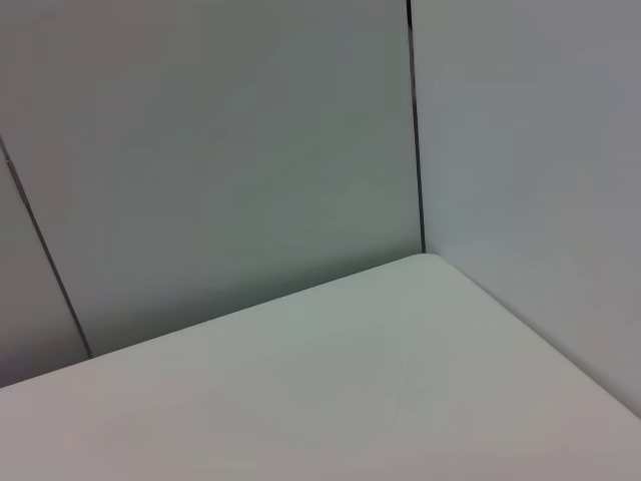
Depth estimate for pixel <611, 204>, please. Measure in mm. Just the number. 421
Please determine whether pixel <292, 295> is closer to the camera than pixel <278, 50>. No.
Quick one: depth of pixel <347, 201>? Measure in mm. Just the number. 675
